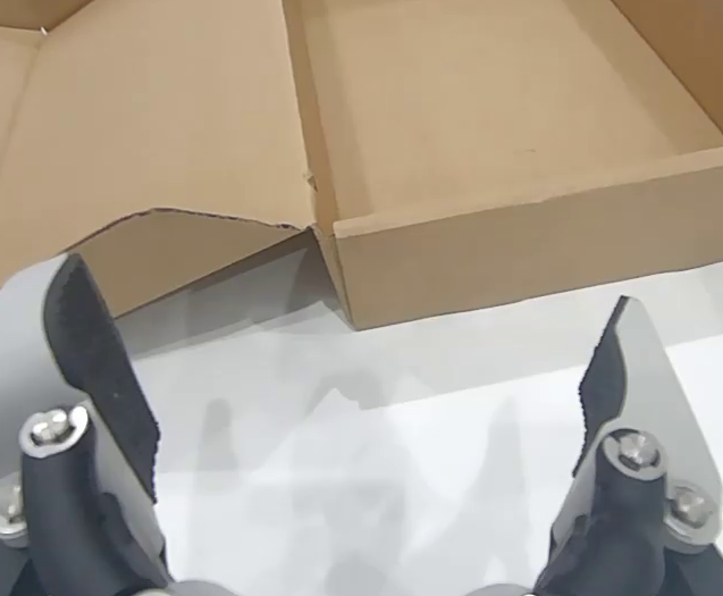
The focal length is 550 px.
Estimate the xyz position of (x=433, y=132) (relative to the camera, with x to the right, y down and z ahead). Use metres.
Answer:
(0.039, -0.091, 0.301)

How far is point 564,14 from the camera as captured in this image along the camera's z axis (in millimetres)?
347

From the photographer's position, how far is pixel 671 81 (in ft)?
1.009

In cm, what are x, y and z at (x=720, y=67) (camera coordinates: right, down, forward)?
(18.0, -11.5, 27.5)

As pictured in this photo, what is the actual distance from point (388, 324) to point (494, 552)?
0.098 metres

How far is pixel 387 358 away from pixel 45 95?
291 millimetres

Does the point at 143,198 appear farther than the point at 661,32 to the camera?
No

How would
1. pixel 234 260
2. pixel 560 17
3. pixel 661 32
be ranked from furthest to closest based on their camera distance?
pixel 560 17, pixel 661 32, pixel 234 260

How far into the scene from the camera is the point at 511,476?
0.691 feet

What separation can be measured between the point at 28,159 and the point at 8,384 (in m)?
0.286

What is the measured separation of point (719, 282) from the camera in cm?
24.4

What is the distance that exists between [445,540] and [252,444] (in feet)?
0.271

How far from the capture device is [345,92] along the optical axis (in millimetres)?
323

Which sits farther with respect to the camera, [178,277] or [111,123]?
[111,123]

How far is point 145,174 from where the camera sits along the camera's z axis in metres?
0.243

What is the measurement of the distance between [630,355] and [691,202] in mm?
133

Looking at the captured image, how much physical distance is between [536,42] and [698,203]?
0.176 m

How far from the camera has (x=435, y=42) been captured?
0.342 m

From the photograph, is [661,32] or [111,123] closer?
[111,123]

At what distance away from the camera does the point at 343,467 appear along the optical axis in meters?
0.217

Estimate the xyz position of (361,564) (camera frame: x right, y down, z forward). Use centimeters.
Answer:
(0.0, 9.6, 19.8)

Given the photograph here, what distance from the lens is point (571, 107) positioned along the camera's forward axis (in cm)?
30.3

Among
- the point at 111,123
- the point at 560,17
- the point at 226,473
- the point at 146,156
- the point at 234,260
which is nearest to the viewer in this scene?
the point at 234,260
